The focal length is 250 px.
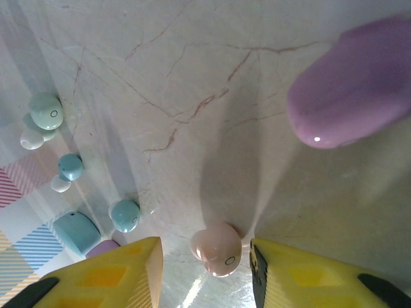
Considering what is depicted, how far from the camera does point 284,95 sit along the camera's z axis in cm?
5.5

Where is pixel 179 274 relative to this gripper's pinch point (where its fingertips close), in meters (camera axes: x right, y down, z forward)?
(-0.016, 0.042, 0.069)

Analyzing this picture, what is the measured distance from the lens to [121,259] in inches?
2.85

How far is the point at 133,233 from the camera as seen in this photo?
18.1 centimetres

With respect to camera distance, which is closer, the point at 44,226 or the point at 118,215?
the point at 118,215

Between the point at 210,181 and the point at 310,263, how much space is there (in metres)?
0.040

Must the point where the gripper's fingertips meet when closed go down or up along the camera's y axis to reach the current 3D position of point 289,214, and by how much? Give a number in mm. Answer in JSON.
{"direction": "up", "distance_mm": 18}

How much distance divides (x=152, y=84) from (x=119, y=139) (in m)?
0.045

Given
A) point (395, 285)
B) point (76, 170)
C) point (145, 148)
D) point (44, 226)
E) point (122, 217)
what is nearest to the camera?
point (395, 285)

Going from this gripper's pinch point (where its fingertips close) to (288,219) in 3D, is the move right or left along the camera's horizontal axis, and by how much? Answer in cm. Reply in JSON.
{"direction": "right", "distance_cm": 2.4}

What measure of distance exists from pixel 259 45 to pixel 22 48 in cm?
14.0

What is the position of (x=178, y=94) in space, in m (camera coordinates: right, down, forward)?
(-0.007, -0.018, 0.076)

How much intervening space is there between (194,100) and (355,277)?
6.2 centimetres

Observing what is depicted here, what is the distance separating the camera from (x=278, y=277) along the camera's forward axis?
6.2 centimetres

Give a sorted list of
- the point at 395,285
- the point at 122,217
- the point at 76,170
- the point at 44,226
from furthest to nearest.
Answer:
the point at 44,226
the point at 76,170
the point at 122,217
the point at 395,285

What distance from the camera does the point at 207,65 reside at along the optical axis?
6.4 centimetres

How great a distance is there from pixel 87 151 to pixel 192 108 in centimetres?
10.3

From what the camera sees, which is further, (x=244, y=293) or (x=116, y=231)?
(x=116, y=231)

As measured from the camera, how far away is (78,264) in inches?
2.74

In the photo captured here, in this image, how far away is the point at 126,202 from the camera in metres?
0.142

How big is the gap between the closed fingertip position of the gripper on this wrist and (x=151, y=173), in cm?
4.2

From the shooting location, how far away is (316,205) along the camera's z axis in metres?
0.065

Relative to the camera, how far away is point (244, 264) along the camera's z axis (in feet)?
0.341

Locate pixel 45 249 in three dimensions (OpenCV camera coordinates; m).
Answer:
(-0.406, 0.247, 0.649)

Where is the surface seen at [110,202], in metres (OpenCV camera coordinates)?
(-0.065, 0.034, 0.177)

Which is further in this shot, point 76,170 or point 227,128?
point 76,170

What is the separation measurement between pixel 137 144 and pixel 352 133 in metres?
0.087
